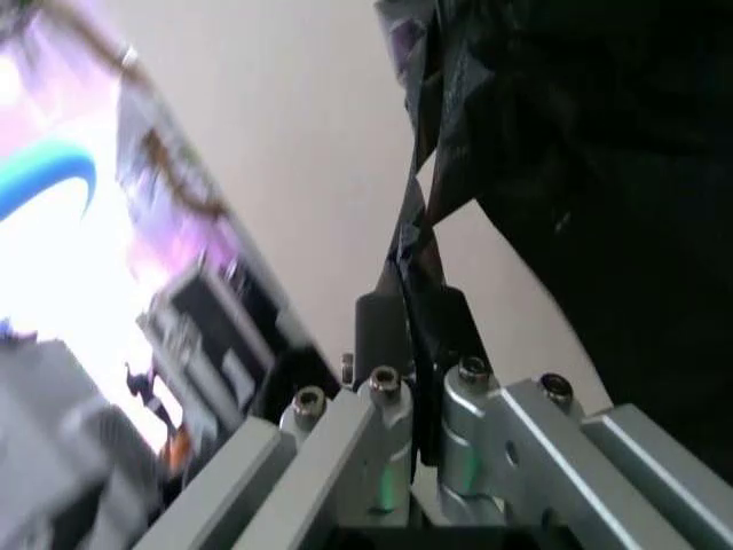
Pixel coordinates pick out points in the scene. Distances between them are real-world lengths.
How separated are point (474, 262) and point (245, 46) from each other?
356 millimetres

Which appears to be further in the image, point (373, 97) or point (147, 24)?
point (147, 24)

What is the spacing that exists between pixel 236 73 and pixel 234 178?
0.507ft

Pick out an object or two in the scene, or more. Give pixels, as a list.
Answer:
- garbage bag (573, 173)

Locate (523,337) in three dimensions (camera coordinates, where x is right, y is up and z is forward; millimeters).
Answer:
(181, -50, 410)

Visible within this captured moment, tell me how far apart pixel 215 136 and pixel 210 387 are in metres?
0.601

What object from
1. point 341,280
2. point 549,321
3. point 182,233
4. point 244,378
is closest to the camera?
point 549,321

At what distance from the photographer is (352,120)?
0.429 metres

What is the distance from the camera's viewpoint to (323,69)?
422 millimetres

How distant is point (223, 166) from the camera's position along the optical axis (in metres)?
0.641

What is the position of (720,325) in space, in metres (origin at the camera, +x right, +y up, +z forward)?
(0.236, -0.024, 0.239)

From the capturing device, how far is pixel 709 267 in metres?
0.232

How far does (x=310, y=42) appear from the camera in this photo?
416mm

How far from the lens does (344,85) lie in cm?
41.5

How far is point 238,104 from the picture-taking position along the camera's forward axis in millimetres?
542

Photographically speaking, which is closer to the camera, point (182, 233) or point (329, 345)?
point (329, 345)

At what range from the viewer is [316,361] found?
2.541 feet

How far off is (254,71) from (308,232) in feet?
0.600
